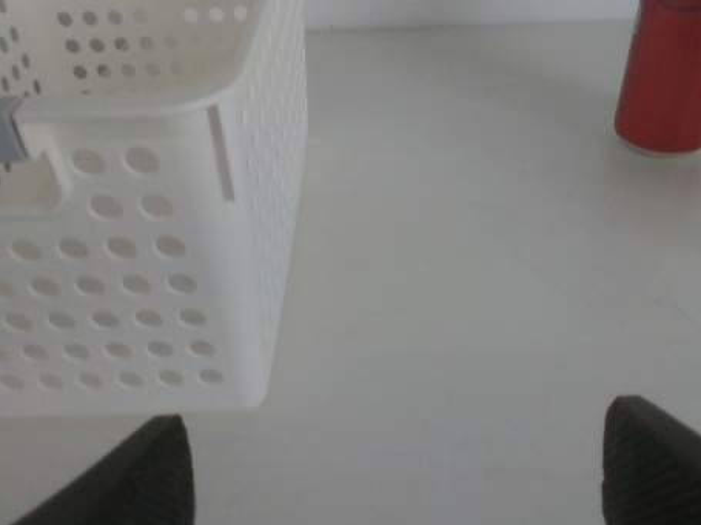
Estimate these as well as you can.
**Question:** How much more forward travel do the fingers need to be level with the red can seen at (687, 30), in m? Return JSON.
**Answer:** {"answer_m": 0.284}

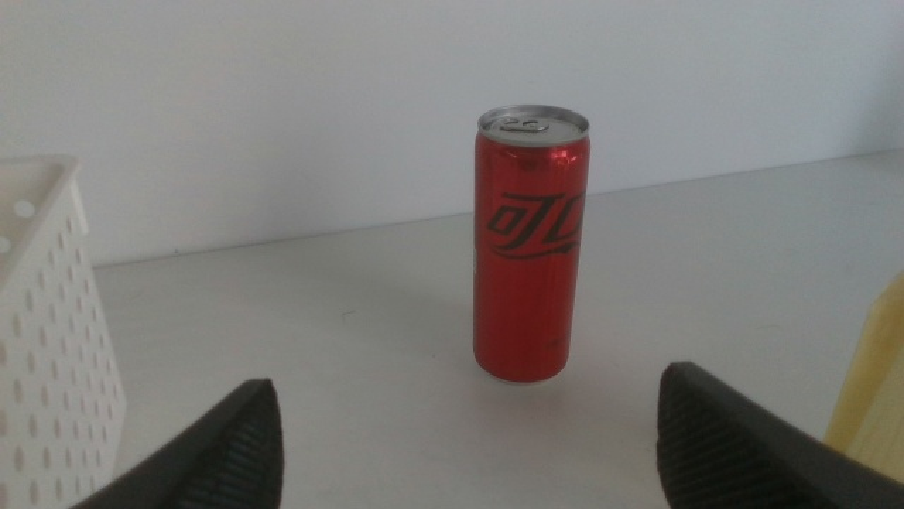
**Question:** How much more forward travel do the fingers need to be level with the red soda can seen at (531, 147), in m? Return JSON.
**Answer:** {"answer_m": 0.182}

